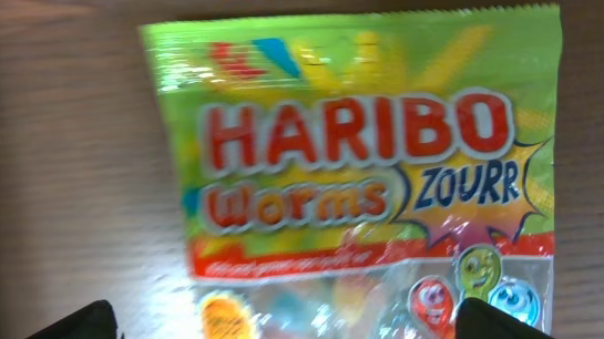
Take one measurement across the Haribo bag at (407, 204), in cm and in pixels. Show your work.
Physical size ≈ 13.3 cm
Opposite edges: (185, 214), (553, 199)
Size in pixels = √((553 - 185)² + (214 - 199)²) = 368 px
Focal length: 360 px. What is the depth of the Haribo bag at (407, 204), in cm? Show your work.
Distance from the camera = focal length · physical size / size in pixels = 360 · 13.3 / 368 = 13.0 cm
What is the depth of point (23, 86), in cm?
13.7
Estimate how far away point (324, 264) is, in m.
0.126
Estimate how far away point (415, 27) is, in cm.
12.6
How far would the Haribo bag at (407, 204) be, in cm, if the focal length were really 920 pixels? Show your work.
Distance from the camera = focal length · physical size / size in pixels = 920 · 13.3 / 368 = 33.2 cm
